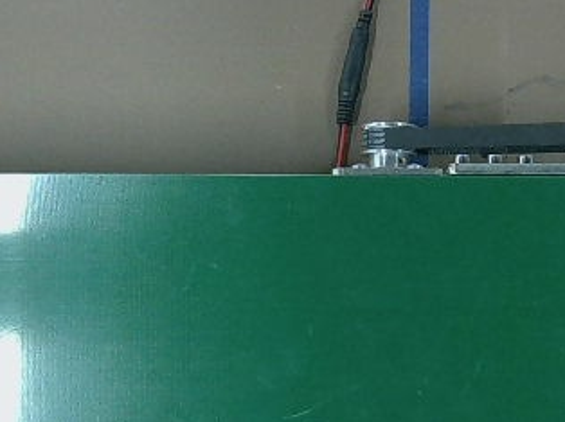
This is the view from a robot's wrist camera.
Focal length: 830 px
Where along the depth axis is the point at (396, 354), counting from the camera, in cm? Estimated at 36.4 cm.
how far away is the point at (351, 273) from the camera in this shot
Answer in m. Close to 0.369 m.
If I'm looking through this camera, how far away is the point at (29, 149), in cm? Somewhere near 45.7 cm.
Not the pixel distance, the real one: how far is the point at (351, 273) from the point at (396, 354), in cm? Somewhere around 4.1 cm.
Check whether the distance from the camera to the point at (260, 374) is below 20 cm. no
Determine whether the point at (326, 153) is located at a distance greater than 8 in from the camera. yes
